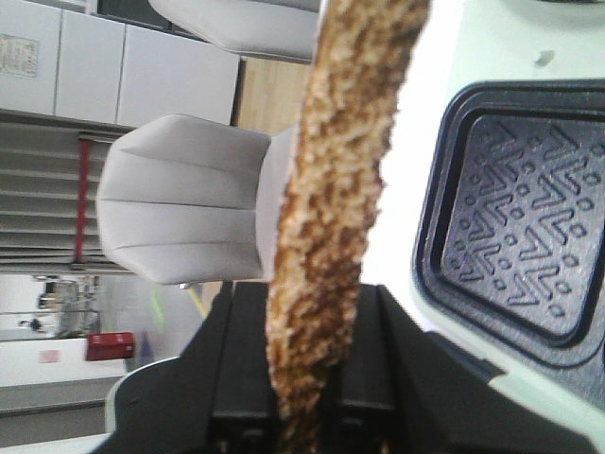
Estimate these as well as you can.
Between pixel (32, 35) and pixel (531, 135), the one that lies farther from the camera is pixel (32, 35).
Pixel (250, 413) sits 7.4 centimeters from the camera.
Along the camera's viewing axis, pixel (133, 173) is 135.1 centimeters out.
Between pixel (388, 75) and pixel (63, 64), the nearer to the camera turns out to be pixel (388, 75).
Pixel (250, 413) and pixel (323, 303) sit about 2.1 centimeters from each other.
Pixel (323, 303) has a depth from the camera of 8.1 centimeters.
